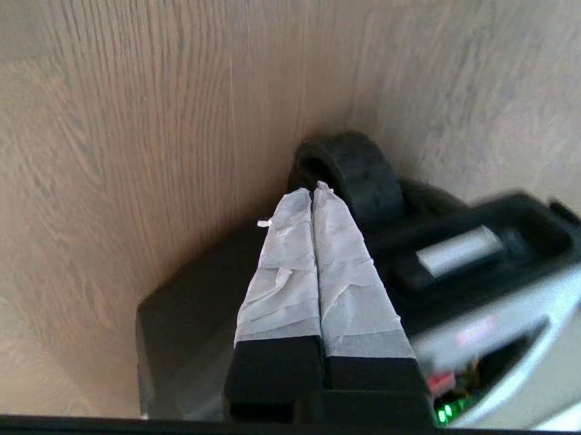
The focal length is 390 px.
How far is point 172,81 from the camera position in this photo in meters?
0.334

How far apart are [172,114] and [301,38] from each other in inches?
5.48

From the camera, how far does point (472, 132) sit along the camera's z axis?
601 millimetres

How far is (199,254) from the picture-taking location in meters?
0.475

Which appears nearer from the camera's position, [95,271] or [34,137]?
[34,137]

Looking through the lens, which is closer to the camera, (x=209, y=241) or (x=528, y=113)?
(x=209, y=241)

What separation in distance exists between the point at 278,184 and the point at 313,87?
0.393ft

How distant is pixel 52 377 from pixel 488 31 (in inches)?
26.97

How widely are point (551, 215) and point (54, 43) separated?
1.375ft

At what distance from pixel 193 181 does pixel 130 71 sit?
129mm

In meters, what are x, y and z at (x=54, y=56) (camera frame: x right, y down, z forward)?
(-0.173, -0.118, 0.278)

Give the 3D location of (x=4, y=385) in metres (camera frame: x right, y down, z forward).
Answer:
(-0.342, 0.201, 0.447)

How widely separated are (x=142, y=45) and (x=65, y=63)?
5.9 cm

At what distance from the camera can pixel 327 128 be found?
0.456 meters

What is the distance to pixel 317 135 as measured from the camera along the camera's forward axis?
454mm

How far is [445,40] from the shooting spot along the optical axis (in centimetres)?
46.2

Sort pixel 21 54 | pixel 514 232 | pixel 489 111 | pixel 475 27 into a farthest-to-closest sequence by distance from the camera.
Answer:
pixel 489 111 > pixel 475 27 > pixel 514 232 > pixel 21 54

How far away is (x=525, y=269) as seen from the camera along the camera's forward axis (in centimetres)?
31.2

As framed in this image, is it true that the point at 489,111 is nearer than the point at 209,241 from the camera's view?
No

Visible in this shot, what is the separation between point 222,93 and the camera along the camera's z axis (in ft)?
1.192

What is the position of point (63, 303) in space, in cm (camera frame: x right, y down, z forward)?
(-25.2, 9.6, 42.1)

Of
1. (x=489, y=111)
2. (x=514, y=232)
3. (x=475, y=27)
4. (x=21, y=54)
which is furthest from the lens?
(x=489, y=111)

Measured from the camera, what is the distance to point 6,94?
0.277 metres
